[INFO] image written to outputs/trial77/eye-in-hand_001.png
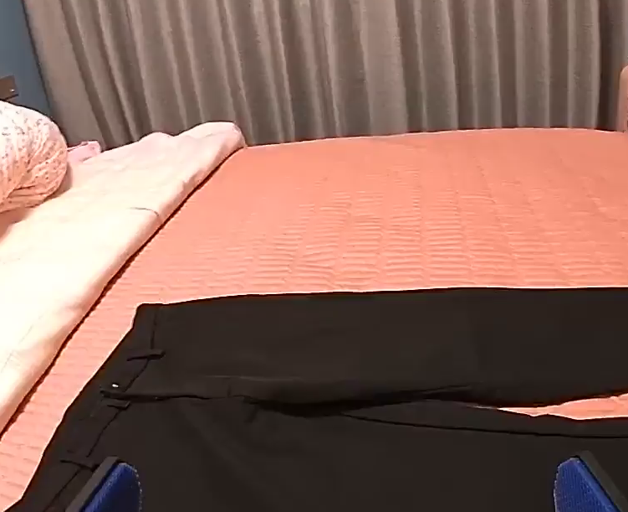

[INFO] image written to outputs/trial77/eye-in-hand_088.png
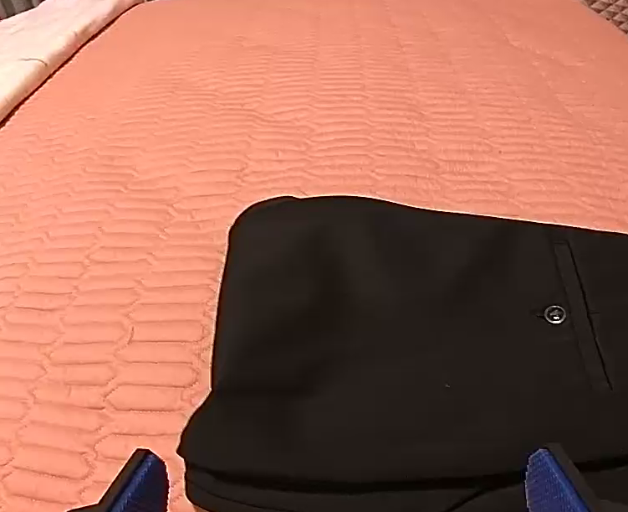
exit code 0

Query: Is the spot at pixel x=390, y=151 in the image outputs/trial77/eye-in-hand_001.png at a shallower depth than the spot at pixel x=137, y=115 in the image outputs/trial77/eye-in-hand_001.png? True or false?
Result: True
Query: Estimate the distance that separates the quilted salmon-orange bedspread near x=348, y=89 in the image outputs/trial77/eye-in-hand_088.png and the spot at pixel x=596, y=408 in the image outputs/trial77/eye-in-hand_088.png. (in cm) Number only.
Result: 50.4
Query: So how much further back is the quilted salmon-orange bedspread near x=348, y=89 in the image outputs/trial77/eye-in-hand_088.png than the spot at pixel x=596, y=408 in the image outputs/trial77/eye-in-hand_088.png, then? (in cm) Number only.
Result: 39.1
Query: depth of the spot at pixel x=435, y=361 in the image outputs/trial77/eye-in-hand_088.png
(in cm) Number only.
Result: 30.5
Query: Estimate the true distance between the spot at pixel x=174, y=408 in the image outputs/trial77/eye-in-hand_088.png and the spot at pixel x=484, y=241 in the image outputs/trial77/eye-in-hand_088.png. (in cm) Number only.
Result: 25.4
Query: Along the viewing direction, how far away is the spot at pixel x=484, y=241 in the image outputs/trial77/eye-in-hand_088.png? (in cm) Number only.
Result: 38.2
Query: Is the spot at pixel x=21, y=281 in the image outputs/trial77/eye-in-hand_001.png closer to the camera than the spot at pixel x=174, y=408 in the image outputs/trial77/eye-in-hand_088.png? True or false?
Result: False
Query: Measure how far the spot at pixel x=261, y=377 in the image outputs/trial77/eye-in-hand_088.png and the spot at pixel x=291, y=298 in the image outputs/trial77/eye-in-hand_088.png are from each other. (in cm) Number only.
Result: 7.1
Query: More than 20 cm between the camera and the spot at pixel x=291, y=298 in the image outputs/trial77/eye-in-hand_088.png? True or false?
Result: True
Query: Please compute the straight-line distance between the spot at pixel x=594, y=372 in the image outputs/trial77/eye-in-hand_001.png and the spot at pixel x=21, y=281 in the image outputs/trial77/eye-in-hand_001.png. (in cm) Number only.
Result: 84.1
